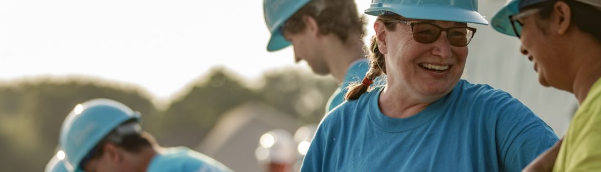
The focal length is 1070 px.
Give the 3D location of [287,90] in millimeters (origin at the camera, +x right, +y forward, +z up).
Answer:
(-893, 71560, -323)

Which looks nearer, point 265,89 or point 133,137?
point 133,137

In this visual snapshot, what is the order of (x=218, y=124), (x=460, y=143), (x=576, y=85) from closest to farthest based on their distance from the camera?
(x=576, y=85), (x=460, y=143), (x=218, y=124)

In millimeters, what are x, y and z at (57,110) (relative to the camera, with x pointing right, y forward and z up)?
(-13414, 58739, -1327)

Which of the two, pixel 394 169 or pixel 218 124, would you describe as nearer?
pixel 394 169

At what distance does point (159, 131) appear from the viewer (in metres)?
58.2

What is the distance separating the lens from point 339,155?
3.37m

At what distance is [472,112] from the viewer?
311 centimetres

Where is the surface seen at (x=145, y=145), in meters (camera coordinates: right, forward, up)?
(-0.86, 5.91, -0.33)

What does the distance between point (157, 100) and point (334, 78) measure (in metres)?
57.5

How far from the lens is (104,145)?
602 centimetres

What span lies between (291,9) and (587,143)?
2417 mm

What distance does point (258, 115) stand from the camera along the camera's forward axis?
39120 mm

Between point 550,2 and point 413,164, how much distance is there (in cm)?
74

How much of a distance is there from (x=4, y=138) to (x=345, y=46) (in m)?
50.4

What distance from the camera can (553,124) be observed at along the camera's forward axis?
644 centimetres

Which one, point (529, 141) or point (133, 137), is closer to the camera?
point (529, 141)

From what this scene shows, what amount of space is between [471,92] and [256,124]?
116 feet

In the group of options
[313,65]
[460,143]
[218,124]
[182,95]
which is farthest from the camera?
[182,95]

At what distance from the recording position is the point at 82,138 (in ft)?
20.0

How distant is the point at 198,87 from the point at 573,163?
6057 cm

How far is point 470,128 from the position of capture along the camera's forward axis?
3.08 m

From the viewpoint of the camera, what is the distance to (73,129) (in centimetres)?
618
